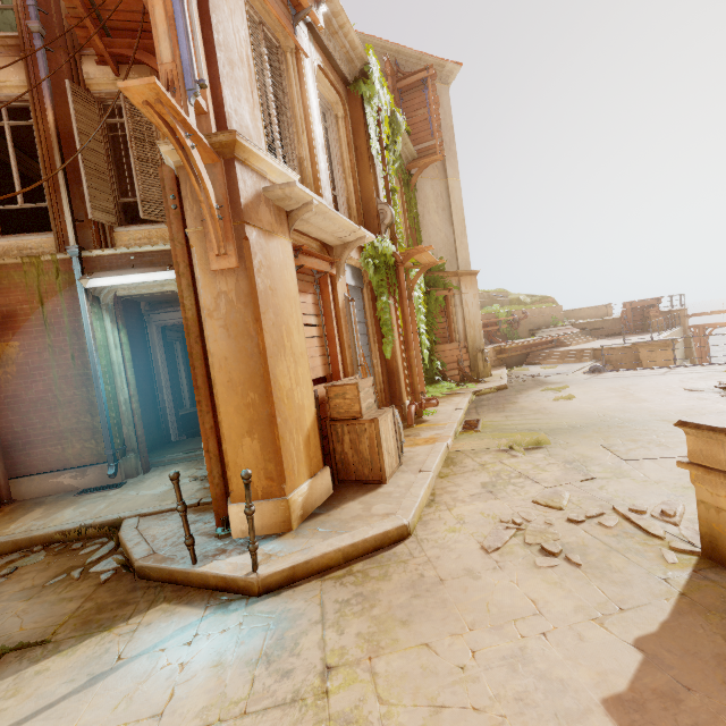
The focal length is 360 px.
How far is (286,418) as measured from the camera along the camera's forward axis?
448cm

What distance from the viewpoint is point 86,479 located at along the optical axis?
7.12 meters

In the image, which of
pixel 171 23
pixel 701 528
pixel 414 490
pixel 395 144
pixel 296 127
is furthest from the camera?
pixel 395 144

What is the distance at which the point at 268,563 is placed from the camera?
3607 millimetres

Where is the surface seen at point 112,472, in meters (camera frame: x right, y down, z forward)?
(-4.80, 2.10, 6.96)

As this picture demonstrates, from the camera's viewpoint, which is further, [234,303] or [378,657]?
[234,303]

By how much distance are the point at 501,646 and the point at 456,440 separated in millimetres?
5041

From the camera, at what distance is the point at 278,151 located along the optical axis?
618 centimetres

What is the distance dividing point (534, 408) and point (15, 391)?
11.2 metres

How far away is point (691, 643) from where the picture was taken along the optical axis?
235 cm

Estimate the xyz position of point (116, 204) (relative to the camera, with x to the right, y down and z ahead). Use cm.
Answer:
(-508, -326, 747)

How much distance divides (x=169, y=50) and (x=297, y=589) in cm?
523

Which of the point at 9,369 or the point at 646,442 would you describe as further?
the point at 9,369

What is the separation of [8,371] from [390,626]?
8.16 m

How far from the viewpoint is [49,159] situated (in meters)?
6.90

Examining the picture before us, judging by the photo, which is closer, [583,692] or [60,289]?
[583,692]

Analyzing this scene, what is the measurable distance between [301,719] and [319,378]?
4.90m

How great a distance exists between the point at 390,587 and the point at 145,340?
346 inches

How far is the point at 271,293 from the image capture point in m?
4.49

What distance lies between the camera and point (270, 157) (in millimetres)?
4531

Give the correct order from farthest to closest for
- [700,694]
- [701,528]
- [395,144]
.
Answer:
[395,144] > [701,528] > [700,694]

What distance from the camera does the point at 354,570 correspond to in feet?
11.9

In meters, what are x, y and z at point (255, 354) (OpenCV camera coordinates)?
(-1.24, -0.10, 4.21)
